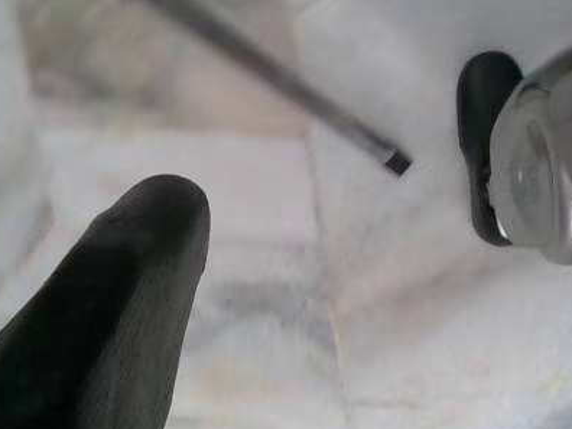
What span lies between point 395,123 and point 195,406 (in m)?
0.382

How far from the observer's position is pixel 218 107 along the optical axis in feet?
1.951

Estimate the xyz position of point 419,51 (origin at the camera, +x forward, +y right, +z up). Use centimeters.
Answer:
(55.1, 13.2, 16.1)

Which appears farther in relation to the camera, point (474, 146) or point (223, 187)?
point (223, 187)

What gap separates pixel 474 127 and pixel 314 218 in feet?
0.615

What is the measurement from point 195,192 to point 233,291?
0.544m

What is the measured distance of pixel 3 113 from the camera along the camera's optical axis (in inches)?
25.34

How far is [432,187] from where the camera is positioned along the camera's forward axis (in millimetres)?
574

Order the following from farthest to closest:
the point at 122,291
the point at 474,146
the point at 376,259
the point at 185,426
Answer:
1. the point at 185,426
2. the point at 376,259
3. the point at 474,146
4. the point at 122,291

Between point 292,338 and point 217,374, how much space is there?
0.095 m

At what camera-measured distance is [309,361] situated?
635 millimetres

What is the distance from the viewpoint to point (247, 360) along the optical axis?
0.646 m

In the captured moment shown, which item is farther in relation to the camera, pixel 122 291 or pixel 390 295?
pixel 390 295

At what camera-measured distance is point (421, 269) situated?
59.3cm

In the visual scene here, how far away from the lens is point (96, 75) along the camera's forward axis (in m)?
0.614

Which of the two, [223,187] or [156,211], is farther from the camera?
[223,187]

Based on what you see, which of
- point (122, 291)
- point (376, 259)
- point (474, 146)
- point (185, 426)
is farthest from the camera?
point (185, 426)

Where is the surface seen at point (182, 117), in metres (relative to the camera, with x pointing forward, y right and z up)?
(0.604, -0.105, 0.100)

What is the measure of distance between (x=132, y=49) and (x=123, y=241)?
564 mm

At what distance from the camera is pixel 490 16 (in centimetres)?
53.3

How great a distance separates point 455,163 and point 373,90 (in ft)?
0.364

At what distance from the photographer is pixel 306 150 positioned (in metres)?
0.588

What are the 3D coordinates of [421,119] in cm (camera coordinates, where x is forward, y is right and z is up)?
(56.3, 13.5, 9.5)
